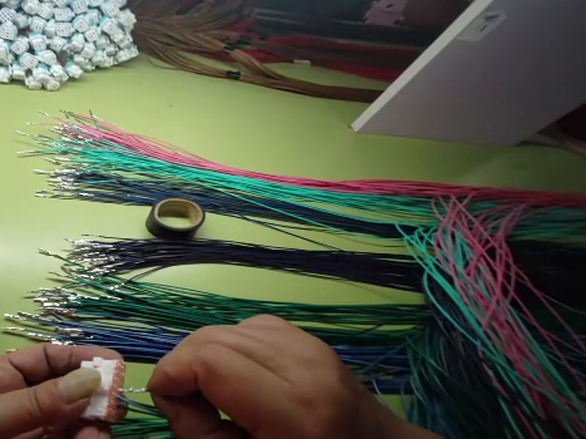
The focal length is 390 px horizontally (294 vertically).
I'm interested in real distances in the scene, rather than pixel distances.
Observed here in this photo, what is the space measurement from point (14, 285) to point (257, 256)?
19.7 cm

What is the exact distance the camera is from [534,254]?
499 millimetres

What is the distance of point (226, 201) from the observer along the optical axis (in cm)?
38.1

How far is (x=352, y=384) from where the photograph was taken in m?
0.186

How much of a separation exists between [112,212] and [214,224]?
9.2 cm

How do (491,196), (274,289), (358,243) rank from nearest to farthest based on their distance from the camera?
(274,289)
(358,243)
(491,196)

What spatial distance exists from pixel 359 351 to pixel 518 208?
11.93 inches

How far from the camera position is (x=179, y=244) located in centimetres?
31.8

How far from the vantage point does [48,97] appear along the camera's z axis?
38.7 centimetres

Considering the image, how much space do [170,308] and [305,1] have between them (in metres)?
2.086

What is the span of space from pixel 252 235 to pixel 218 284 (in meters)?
0.073

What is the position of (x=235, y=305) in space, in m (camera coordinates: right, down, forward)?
(-0.040, 0.085, 0.301)

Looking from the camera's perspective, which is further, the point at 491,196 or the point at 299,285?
the point at 491,196

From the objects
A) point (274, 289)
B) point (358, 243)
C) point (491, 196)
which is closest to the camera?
point (274, 289)

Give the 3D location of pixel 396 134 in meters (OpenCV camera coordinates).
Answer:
(0.122, -0.147, 0.618)

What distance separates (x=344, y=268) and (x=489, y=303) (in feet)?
0.333

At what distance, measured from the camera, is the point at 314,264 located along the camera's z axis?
1.212ft

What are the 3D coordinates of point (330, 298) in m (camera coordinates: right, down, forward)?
(0.026, 0.083, 0.352)

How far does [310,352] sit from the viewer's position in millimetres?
185

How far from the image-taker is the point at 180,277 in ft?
0.974

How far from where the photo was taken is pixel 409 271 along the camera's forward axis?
40.6 centimetres

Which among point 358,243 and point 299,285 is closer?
point 299,285

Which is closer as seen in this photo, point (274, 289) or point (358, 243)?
point (274, 289)
